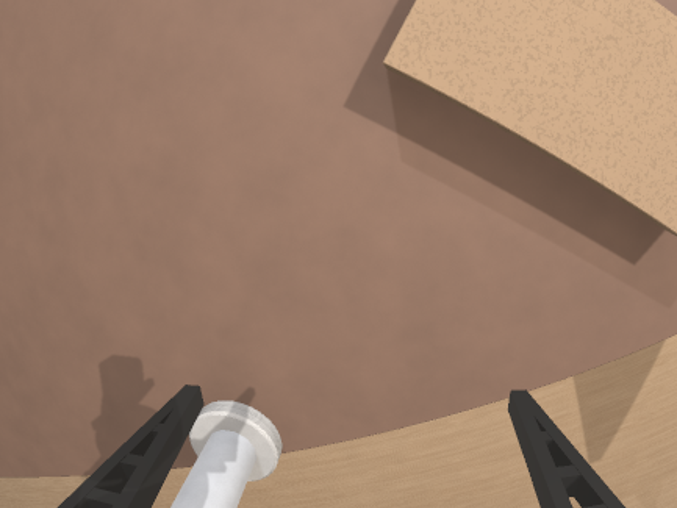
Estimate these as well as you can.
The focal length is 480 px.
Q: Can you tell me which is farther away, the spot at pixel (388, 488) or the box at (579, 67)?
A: spot at pixel (388, 488)
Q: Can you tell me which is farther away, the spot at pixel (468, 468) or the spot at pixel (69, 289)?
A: spot at pixel (468, 468)
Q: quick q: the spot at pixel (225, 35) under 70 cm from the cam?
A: Yes
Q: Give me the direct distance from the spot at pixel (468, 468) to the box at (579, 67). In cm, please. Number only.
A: 135.2
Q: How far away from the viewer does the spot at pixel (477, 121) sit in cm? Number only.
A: 32.2
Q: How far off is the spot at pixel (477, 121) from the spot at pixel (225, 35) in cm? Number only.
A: 20.0
